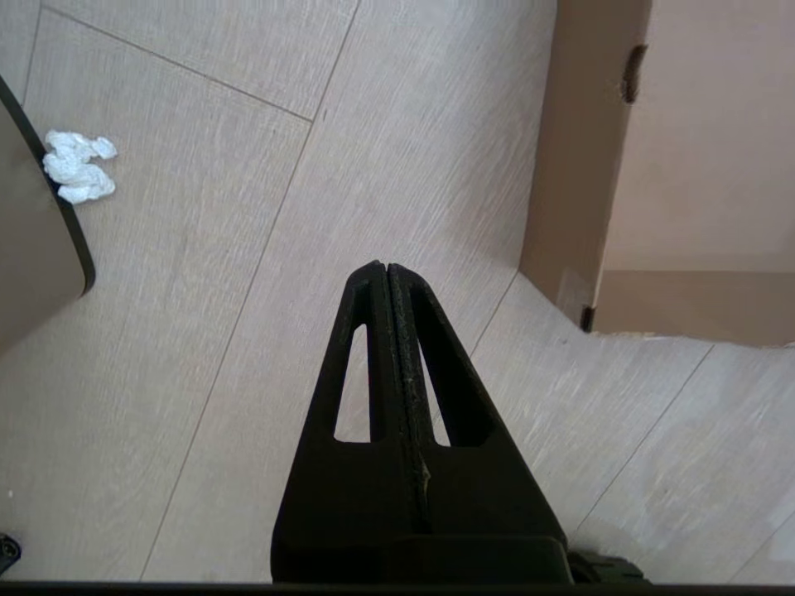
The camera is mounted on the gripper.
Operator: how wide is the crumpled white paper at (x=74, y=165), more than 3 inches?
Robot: No.
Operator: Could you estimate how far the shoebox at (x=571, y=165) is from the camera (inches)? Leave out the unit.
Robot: 13.9
